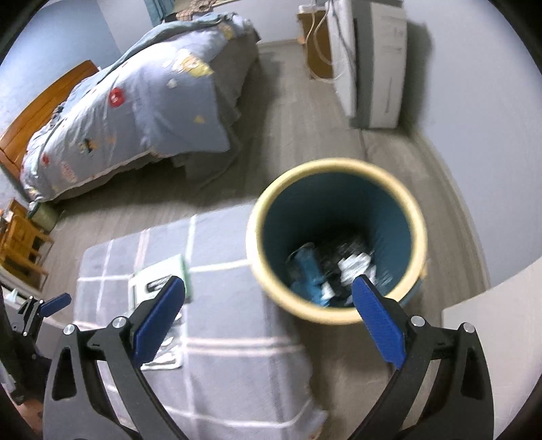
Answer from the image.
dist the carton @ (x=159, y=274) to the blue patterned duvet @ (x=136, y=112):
52.7 cm
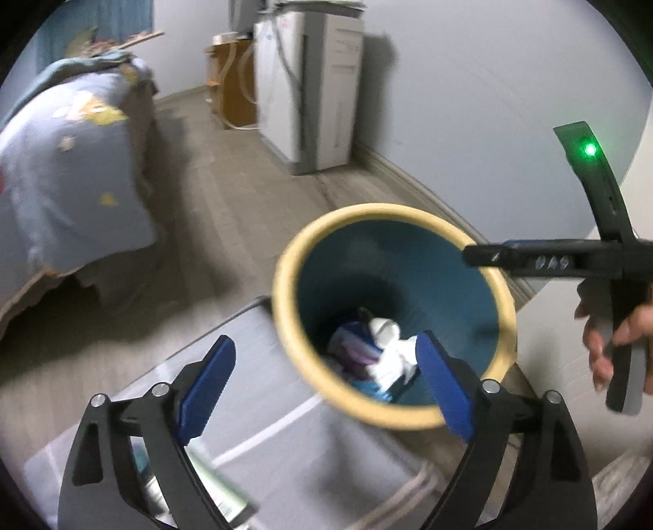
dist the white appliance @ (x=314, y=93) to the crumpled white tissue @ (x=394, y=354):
72.7 cm
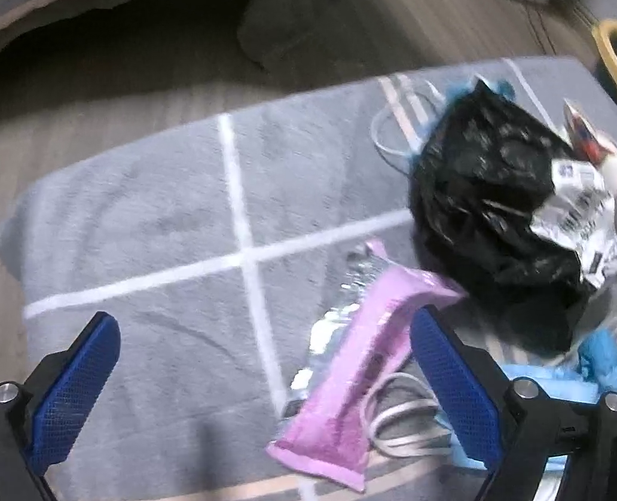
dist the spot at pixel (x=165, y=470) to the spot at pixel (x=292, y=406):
7.1 cm
